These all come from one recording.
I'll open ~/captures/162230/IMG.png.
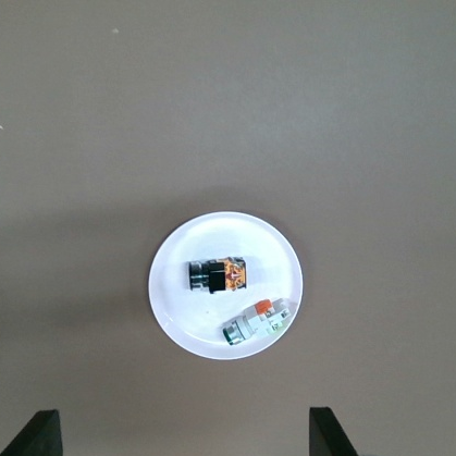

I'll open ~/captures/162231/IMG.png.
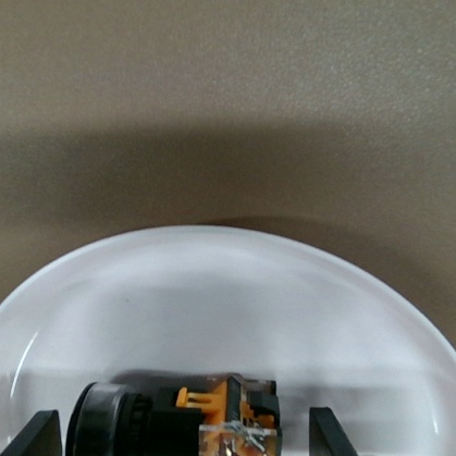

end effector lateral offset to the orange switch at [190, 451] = 0.3 centimetres to the right.
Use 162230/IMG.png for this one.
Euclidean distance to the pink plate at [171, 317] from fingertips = 36.1 centimetres.
